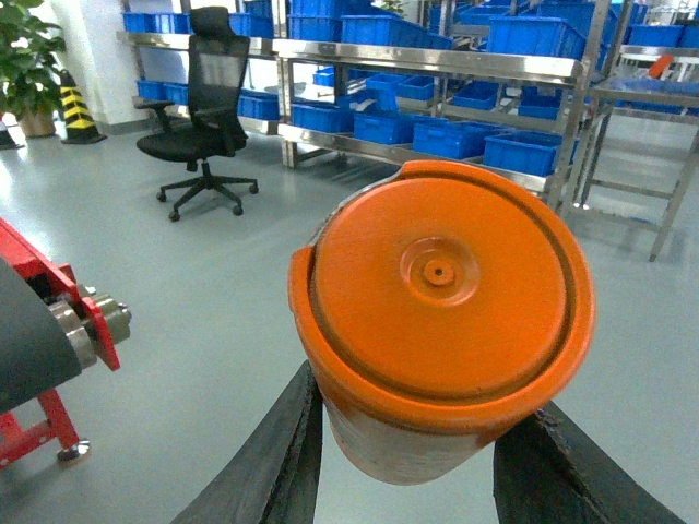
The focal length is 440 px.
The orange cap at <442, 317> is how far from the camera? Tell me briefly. Approximately 6.3 centimeters.
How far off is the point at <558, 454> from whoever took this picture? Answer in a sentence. It's 7.1 centimeters away.
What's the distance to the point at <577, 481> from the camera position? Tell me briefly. 6.8 centimeters from the camera.
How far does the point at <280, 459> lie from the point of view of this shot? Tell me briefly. Close to 6.6 centimeters.
